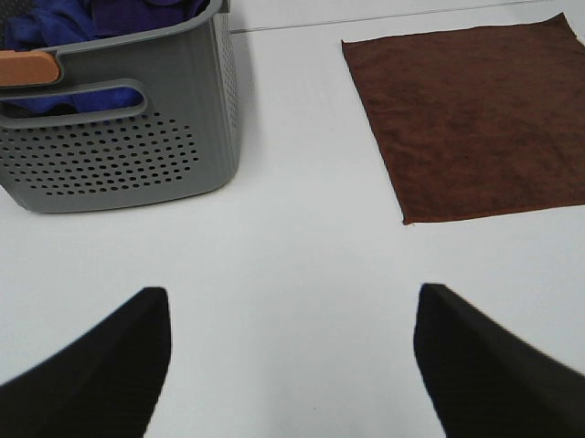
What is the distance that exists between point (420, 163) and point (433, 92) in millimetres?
132

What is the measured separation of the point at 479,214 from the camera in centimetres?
45.2

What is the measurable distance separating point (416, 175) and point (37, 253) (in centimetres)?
39.2

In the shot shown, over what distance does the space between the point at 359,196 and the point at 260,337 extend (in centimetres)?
18.1

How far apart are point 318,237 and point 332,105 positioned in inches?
8.12

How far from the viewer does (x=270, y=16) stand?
717 millimetres

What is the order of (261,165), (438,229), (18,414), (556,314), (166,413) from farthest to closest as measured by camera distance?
1. (261,165)
2. (438,229)
3. (556,314)
4. (166,413)
5. (18,414)

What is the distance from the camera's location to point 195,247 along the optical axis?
0.44 meters

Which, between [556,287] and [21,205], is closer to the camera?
[556,287]

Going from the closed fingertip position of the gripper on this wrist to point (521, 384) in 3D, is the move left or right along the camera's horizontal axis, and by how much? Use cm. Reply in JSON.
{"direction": "right", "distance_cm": 3.7}

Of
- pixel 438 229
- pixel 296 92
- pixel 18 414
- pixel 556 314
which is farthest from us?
pixel 296 92

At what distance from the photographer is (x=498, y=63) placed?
24.19 inches

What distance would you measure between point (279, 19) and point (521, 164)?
0.42 metres

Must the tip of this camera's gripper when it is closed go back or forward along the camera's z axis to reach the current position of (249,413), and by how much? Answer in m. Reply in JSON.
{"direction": "forward", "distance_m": 0.220}

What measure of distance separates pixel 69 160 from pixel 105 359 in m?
0.36

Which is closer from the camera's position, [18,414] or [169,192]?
[18,414]

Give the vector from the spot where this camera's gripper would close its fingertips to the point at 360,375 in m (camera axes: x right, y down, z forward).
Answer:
(0.055, 0.107, 0.235)

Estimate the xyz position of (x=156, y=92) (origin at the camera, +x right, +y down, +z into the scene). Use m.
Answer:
(-0.107, -0.085, 0.360)

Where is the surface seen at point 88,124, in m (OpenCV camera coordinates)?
(-0.164, -0.060, 0.368)

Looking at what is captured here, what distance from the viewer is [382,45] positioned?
654 mm

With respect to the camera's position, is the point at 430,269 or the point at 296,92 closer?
the point at 430,269

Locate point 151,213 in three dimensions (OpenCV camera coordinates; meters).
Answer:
(-0.144, 0.016, 0.468)

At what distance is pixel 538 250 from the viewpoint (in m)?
0.42

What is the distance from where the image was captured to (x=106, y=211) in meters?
0.47

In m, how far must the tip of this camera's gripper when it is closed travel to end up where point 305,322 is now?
0.28

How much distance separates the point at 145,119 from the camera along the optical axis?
1.243ft

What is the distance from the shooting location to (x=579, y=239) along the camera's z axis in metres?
0.43
